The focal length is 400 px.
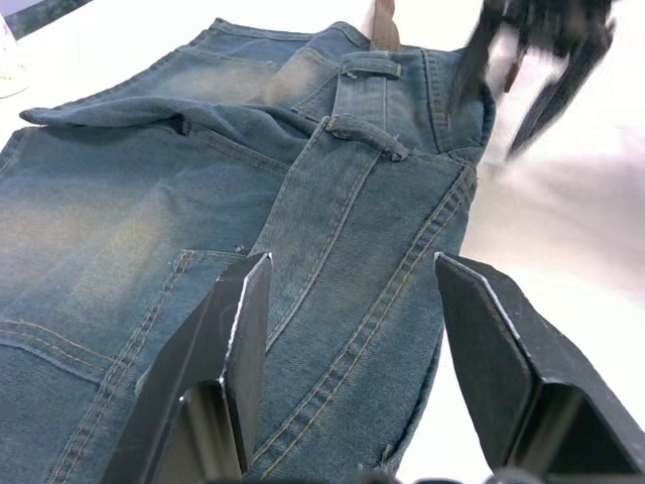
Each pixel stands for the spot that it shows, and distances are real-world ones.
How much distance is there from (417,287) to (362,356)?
0.167ft

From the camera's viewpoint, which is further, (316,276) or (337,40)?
(337,40)

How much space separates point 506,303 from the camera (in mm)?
71

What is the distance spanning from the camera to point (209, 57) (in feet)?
1.385

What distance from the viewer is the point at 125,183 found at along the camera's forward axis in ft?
0.979

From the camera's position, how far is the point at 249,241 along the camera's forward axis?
246 millimetres

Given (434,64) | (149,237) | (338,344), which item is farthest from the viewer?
(434,64)

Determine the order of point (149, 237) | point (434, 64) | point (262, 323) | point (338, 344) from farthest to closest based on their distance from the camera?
point (434, 64), point (149, 237), point (338, 344), point (262, 323)

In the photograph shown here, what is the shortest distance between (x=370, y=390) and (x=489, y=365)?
0.397ft

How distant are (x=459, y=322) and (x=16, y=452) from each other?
20.9 cm

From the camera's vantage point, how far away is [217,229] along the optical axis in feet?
0.844

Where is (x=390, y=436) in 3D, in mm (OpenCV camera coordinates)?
(31, 85, 171)

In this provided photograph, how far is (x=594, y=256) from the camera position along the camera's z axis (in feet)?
0.751

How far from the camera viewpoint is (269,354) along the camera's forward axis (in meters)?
0.202

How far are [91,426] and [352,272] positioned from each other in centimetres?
15.0

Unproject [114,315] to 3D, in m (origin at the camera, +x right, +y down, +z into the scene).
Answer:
(-0.117, 0.042, 0.224)

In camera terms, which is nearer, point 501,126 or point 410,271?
point 410,271

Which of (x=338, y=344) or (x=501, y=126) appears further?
(x=501, y=126)

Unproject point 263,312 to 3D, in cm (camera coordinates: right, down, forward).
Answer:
(-1.3, 1.6, 9.0)

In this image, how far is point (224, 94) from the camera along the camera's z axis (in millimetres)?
372

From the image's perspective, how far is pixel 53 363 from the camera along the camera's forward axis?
207mm

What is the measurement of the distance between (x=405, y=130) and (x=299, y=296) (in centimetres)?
15.8
